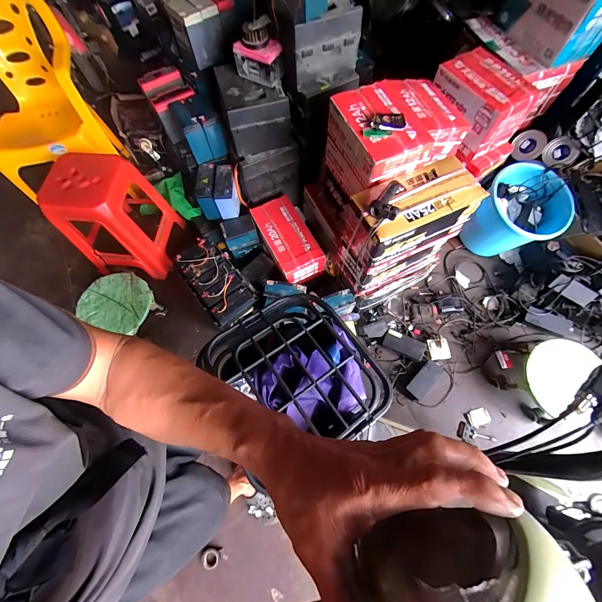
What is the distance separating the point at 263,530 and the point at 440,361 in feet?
3.119

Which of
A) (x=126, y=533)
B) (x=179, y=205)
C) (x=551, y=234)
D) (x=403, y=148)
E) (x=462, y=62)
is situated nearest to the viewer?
(x=126, y=533)

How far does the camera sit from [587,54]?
963 mm

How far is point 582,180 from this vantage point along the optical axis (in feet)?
3.593

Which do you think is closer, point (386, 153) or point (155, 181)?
point (386, 153)

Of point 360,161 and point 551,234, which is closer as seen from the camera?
point 360,161

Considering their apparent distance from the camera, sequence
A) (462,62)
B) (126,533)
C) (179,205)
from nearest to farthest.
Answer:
(126,533) < (462,62) < (179,205)

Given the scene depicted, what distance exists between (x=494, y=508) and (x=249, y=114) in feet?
3.924

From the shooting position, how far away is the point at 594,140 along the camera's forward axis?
1.083 metres

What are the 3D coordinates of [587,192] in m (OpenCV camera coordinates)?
(1.131, -0.428, 1.116)

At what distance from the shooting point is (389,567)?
0.554 feet

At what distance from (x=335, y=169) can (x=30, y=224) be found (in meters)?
1.709

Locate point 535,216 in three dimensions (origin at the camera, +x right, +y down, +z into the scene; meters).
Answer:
(0.983, -0.356, 1.184)

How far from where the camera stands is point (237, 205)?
1283mm

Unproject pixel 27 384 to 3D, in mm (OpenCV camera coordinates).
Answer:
(-202, 62, 209)

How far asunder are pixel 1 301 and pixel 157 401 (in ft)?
0.443

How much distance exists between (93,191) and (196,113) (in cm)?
49.3

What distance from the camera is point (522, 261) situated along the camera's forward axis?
52.87 inches

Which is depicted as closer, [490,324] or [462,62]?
[462,62]

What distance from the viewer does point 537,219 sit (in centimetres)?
118.0

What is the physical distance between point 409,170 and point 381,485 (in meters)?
0.945

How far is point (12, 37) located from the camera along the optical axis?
113.6 cm

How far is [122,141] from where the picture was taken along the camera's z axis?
154.5 cm
